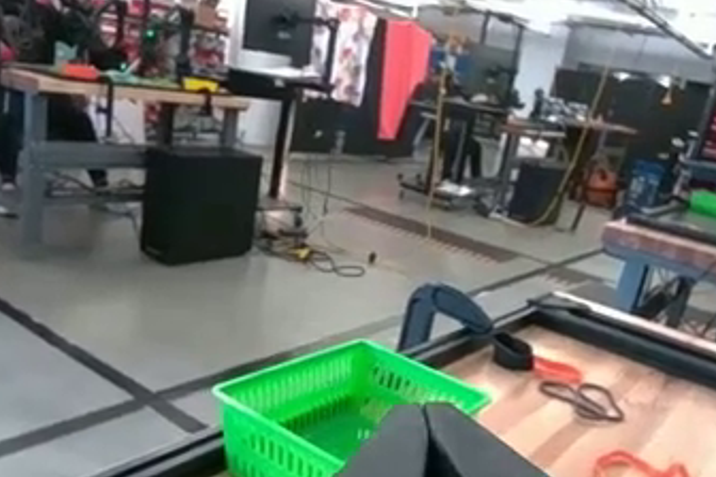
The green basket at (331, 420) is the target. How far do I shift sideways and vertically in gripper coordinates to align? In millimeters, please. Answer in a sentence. Aligning the claw with the green basket at (331, 420) in the gripper's own frame takes 35 mm left and 181 mm down.
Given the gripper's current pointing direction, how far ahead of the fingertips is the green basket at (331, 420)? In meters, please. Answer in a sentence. The fingertips would draw level with the green basket at (331, 420) after a forward move of 0.340 m.
